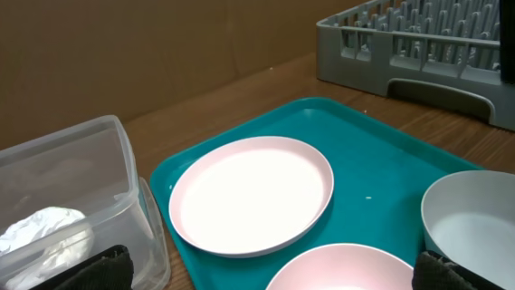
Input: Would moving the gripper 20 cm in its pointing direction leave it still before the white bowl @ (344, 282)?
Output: Nope
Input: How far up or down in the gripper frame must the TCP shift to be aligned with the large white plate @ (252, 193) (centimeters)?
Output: 11.8 cm down
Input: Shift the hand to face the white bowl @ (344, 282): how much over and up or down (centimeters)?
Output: 5.5 cm to the right / 11.4 cm down
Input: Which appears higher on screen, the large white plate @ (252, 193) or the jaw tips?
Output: The large white plate @ (252, 193)
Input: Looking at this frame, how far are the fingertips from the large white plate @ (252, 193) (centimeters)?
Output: Approx. 25.2 cm
